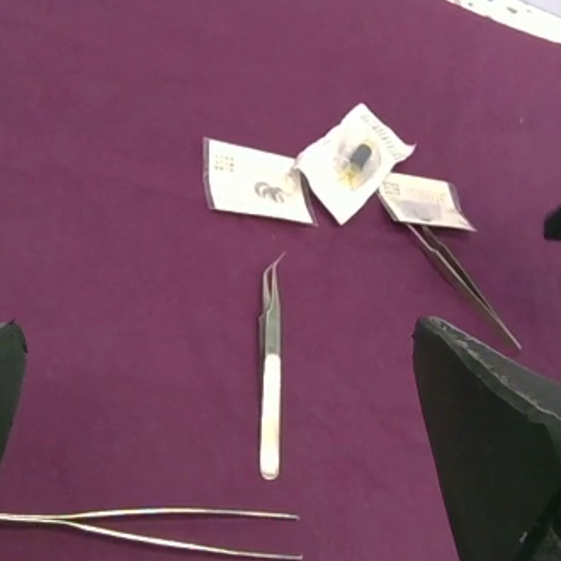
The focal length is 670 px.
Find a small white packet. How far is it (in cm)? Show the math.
Pixel: (344, 167)
Opposite edges: (325, 134), (378, 187)
Apparent size = √((378 - 325)² + (187 - 134)²) = 75 px
True size ≈ 5.0 cm
Depth = focal length · true size / apparent size = 670 · 5.0 / 75 = 44.7 cm
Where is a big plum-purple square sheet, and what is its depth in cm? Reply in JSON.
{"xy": [133, 19], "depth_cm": 43.1}
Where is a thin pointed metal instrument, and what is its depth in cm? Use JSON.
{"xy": [77, 521], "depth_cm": 26.0}
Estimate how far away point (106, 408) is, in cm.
28.9
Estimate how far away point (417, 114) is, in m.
0.512
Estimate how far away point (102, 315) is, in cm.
31.2
